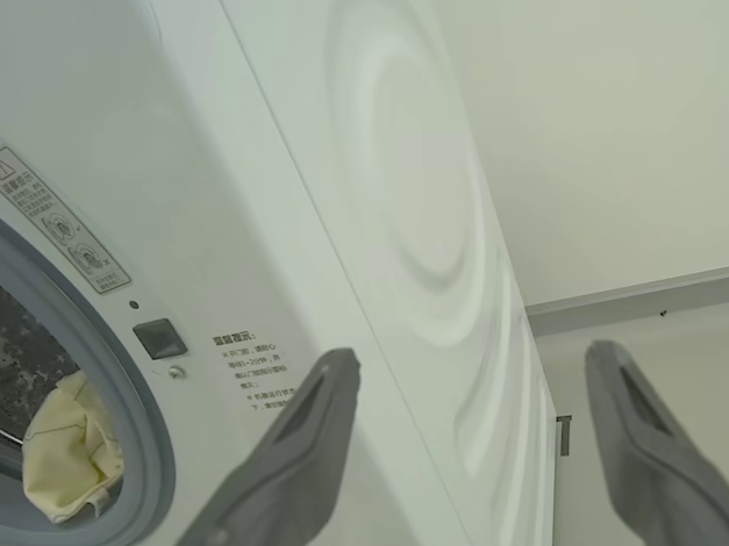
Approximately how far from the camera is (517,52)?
74.0cm

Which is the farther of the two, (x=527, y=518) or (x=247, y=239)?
(x=527, y=518)

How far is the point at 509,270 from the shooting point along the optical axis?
64.4cm

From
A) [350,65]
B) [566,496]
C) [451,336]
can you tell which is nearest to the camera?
[350,65]

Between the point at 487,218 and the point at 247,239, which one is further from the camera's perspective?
the point at 487,218

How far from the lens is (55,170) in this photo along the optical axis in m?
0.261

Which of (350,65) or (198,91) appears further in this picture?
(350,65)

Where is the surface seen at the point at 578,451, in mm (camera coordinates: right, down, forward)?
(280, 238, 722)

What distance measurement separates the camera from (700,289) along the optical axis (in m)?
0.938

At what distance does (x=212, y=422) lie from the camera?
34.1 centimetres

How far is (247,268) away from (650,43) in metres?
0.672

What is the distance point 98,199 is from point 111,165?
0.061ft

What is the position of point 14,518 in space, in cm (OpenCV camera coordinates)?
(-26.8, 19.1, 48.5)

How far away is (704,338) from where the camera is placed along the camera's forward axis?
0.829 meters

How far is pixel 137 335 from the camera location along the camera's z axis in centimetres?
32.1

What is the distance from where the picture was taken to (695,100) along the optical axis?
71.0 cm

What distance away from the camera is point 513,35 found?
0.732 metres

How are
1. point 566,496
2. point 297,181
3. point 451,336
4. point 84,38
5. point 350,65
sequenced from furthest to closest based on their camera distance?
point 566,496
point 451,336
point 350,65
point 297,181
point 84,38

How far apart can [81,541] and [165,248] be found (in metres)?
0.304

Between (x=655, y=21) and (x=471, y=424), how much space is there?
1.908 ft

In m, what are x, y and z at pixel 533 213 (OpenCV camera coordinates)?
(0.252, -0.093, 0.843)

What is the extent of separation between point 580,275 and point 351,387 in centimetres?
84.9

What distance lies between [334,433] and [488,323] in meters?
0.455
